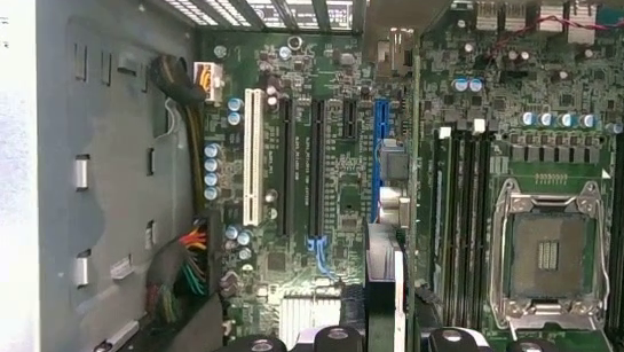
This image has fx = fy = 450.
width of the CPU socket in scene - 3 inches
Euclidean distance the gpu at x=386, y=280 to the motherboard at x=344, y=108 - 7 inches
